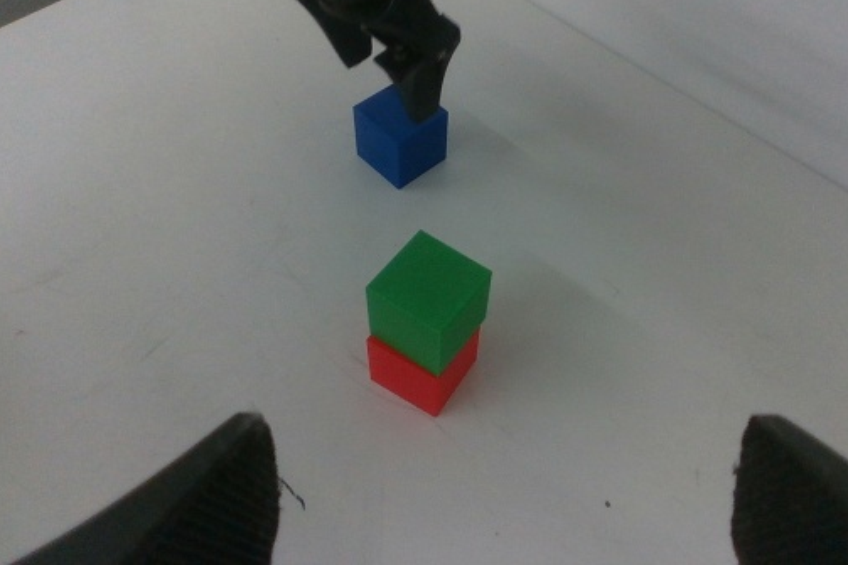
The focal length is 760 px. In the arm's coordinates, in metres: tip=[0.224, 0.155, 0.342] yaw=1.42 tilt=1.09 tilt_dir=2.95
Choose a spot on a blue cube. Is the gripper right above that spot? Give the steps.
Blue cube: pixel (400, 134)
Where the gripper would land: below the picture
Offset right in the picture ≈ -0.039 m
Offset up in the picture ≈ 0.375 m
Picture right, in the arm's axes = (cos(yaw), sin(yaw)) = (cos(1.42), sin(1.42)) = (0.150, 0.989)
Picture up, in the arm's axes = (-sin(yaw), cos(yaw)) = (-0.989, 0.150)
Move = offset right × picture right + offset up × picture up = -0.039 × (0.150, 0.989) + 0.375 × (-0.989, 0.150) = (-0.377, 0.018) m
New position = tip + move = (0.224, 0.155) + (-0.377, 0.018) = (-0.153, 0.173) m
Distance to move = √((-0.377)² + 0.018²) = 0.377 m
Lined up (within 0.02 m)? 0.377 ≥ 0.02, so no
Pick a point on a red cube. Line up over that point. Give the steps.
Red cube: pixel (422, 373)
Where the gripper would land: below the picture
Offset right in the picture ≈ -0.014 m
Offset up in the picture ≈ 0.194 m
Picture right, in the arm's axes = (cos(yaw), sin(yaw)) = (cos(1.42), sin(1.42)) = (0.150, 0.989)
Picture up, in the arm's axes = (-sin(yaw), cos(yaw)) = (-0.989, 0.150)
Move = offset right × picture right + offset up × picture up = -0.014 × (0.150, 0.989) + 0.194 × (-0.989, 0.150) = (-0.194, 0.015) m
New position = tip + move = (0.224, 0.155) + (-0.194, 0.015) = (0.030, 0.170) m
Distance to move = √((-0.194)² + 0.015²) = 0.195 m
Lined up before moving (within 0.02 m)? 0.195 ≥ 0.02, so no
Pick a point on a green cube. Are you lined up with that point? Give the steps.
Green cube: pixel (429, 301)
Where the gripper would land: below the picture
Offset right in the picture ≈ -0.013 m
Offset up in the picture ≈ 0.201 m
Picture right, in the arm's axes = (cos(yaw), sin(yaw)) = (cos(1.42), sin(1.42)) = (0.150, 0.989)
Picture up, in the arm's axes = (-sin(yaw), cos(yaw)) = (-0.989, 0.150)
Move = offset right × picture right + offset up × picture up = -0.013 × (0.150, 0.989) + 0.201 × (-0.989, 0.150) = (-0.201, 0.017) m
New position = tip + move = (0.224, 0.155) + (-0.201, 0.017) = (0.023, 0.172) m
Distance to move = √((-0.201)² + 0.017²) = 0.202 m
Lined up (within 0.02 m)? 0.202 ≥ 0.02, so no
